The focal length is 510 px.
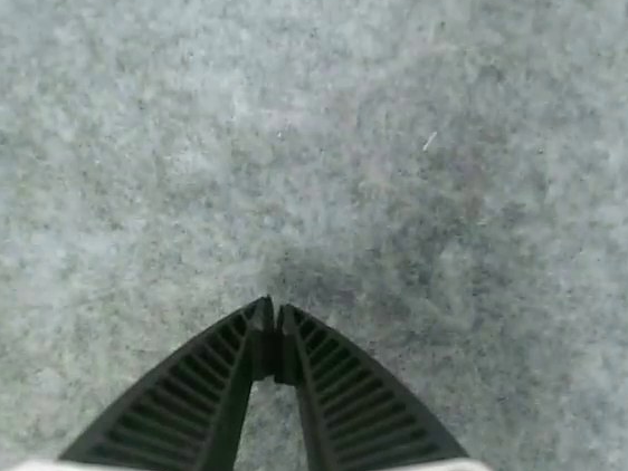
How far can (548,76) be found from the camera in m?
0.149

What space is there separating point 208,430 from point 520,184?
0.352 feet

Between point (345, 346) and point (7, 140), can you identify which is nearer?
point (345, 346)

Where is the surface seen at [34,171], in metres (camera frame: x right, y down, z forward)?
(-0.077, -0.018, 0.138)

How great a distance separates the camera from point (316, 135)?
0.144m

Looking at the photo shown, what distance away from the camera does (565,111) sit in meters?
0.148

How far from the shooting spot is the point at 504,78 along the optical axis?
14.8 cm

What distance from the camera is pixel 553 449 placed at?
0.464ft

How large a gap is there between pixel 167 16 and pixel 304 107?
4.7 centimetres

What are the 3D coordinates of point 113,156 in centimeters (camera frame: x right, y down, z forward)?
(-5.6, -2.2, 14.0)

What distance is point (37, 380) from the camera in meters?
0.134

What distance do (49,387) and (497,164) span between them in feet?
0.451

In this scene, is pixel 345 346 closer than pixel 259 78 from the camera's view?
Yes

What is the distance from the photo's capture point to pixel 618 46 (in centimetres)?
15.1

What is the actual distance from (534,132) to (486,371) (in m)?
0.069

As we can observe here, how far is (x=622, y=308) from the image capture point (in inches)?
5.72

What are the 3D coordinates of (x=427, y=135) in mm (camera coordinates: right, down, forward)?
(32, -28, 145)

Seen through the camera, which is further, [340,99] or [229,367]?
[340,99]

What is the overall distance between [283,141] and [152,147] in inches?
1.44

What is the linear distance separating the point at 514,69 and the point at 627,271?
65mm

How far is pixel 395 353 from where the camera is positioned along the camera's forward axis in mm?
141
